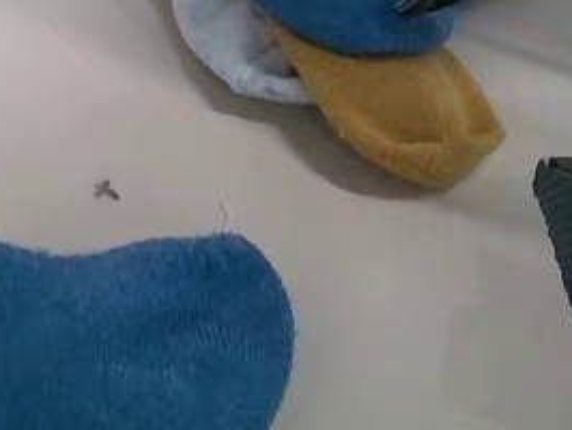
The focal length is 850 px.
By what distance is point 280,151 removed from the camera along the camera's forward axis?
0.879ft

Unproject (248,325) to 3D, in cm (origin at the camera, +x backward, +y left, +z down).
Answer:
(-21.0, 1.0, 2.7)

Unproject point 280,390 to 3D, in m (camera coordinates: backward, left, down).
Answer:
(-0.204, 0.002, 0.040)

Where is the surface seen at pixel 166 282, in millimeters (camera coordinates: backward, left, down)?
(-212, 30, 17)

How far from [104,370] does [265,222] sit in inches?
2.89

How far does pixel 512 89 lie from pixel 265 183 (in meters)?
0.110

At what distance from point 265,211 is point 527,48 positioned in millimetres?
144

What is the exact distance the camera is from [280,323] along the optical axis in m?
0.213

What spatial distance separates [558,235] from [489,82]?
21.6 centimetres

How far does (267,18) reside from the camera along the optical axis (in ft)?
0.934

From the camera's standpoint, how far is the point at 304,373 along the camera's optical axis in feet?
0.707

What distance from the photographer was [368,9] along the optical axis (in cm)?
28.6

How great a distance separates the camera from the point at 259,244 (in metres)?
0.241

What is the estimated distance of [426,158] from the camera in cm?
26.6

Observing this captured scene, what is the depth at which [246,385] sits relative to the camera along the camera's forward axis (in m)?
0.200

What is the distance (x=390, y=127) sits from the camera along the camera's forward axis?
0.870 ft
